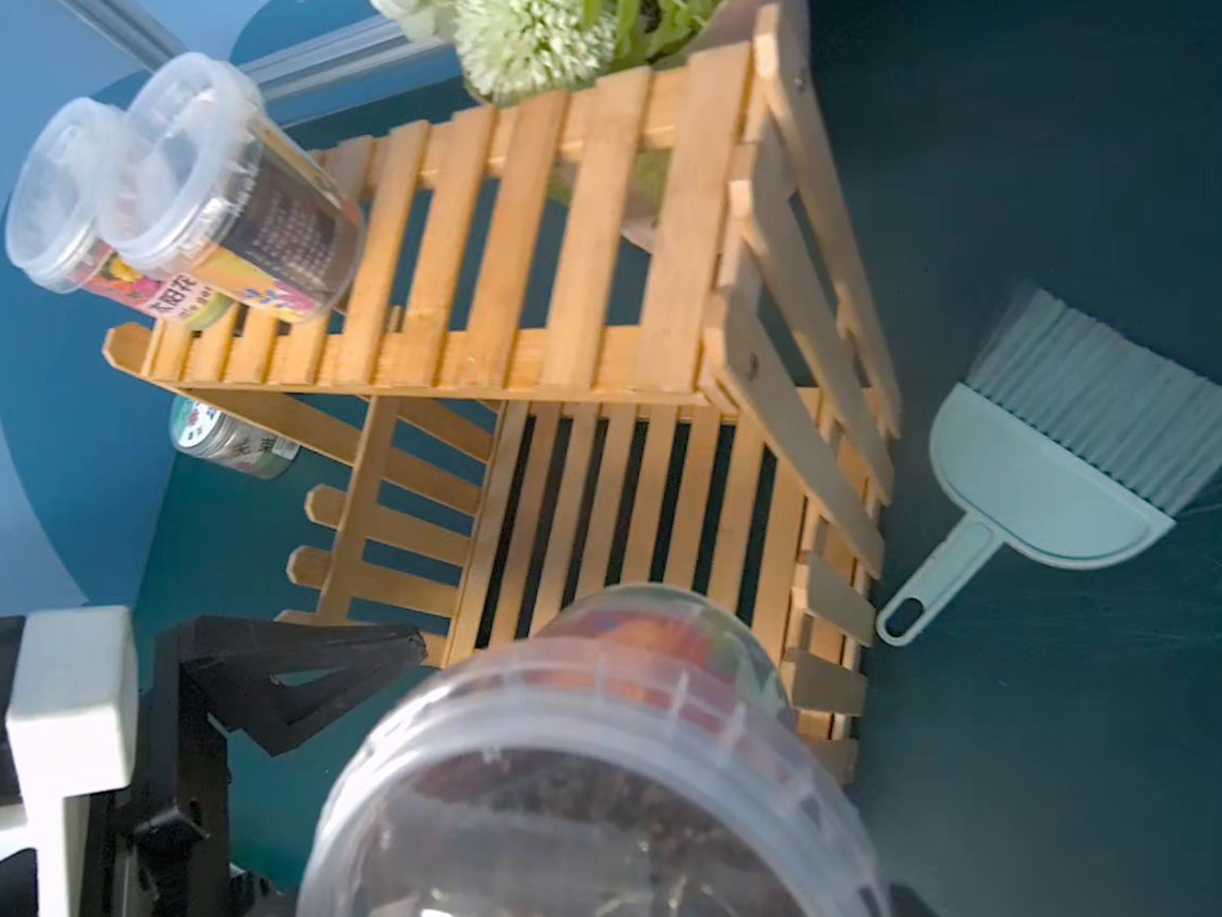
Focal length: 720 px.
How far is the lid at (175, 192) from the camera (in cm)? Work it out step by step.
Actual size ≈ 6.7 cm
Opposite edges: (155, 272), (210, 58)
Size in pixels = sqrt((210 - 155)^2 + (272 - 58)^2) = 221 px
Distance from the camera = focal length * actual size / size in pixels = 720 * 6.7 / 221 = 21.8 cm
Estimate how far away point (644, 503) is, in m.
0.490
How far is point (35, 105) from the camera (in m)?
0.697
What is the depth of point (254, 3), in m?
0.697
